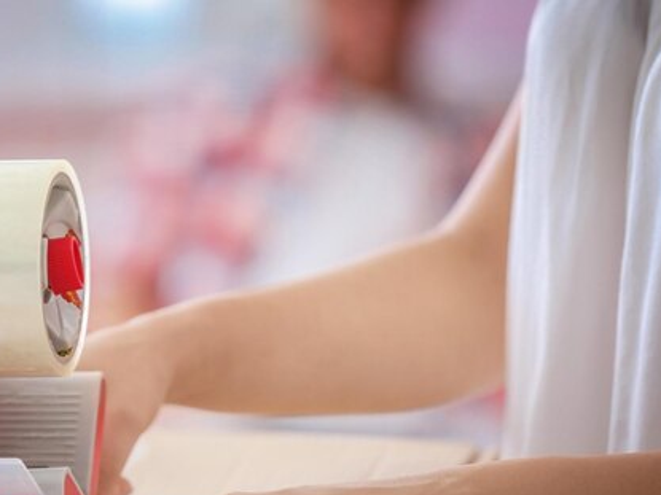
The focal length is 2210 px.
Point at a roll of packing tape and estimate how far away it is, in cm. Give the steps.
Location: (8, 268)
Edge pixels: (7, 161), (10, 374)
Size in the image = √((10 - 7)² + (374 - 161)²) = 213 px
Physical size ≈ 9.7 cm
Distance from the camera = focal length × physical size / size in the image = 2210 × 9.7 / 213 = 100.6 cm
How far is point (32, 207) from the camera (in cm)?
100.7
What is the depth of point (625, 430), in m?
1.170
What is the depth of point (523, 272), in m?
1.268
